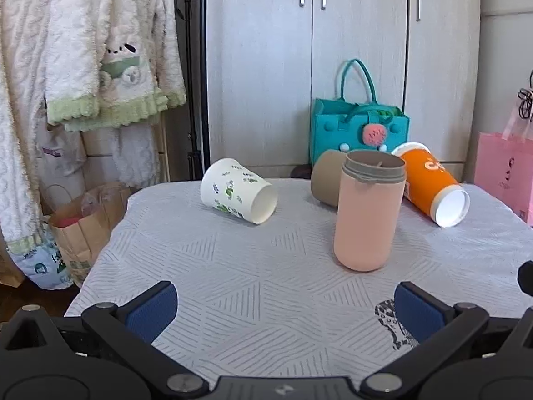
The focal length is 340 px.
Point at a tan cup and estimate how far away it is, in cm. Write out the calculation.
Location: (324, 183)
Endpoints: (322, 202), (331, 149)
Apparent size = √((331 − 322)² + (202 − 149)²) = 54 px
Physical size ≈ 7.4 cm
Depth = focal length × physical size ÷ apparent size = 340 × 7.4 ÷ 54 = 46.6 cm
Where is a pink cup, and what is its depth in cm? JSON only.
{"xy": [367, 217], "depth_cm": 30.8}
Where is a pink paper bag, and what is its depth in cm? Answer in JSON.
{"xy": [510, 174], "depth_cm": 92.5}
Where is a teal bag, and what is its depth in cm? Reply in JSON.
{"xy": [358, 129], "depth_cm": 95.2}
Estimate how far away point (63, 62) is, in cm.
54.5
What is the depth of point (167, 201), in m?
0.472
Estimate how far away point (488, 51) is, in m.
1.063
